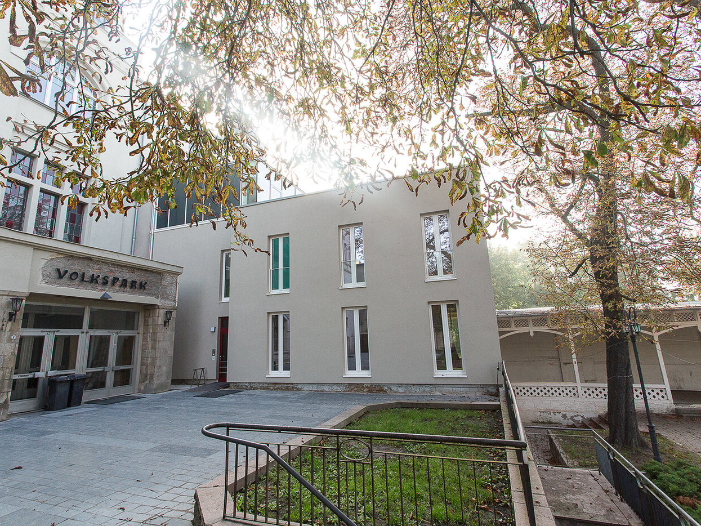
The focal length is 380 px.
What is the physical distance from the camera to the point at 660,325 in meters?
9.72

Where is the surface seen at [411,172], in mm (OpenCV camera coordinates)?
(619, -918, 3885)

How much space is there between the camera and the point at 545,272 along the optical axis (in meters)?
10.5

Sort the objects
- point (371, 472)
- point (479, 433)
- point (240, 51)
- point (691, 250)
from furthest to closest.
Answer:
1. point (691, 250)
2. point (479, 433)
3. point (240, 51)
4. point (371, 472)

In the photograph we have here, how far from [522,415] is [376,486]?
1175 cm

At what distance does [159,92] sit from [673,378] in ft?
74.7

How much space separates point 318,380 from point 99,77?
36.0ft

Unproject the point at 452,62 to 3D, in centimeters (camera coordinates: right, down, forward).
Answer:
(137, -269, 516)

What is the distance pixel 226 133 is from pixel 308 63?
178cm

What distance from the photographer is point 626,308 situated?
32.0ft

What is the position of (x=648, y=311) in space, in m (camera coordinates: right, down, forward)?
(7.35, 1.21, 9.59)

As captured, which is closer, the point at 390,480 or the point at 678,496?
the point at 390,480

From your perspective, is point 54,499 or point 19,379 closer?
point 54,499

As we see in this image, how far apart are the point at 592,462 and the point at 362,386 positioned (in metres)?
6.18

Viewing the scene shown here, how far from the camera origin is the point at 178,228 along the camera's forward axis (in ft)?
54.3

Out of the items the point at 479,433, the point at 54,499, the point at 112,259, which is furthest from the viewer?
the point at 112,259

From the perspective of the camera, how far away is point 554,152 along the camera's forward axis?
9.78 metres

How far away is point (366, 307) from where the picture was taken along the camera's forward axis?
41.6ft

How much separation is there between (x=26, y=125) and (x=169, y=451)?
12389 mm

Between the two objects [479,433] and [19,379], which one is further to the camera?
[19,379]

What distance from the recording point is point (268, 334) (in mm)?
13510

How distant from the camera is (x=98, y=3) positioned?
128 inches

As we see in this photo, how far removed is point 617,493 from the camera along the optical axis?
22.5ft
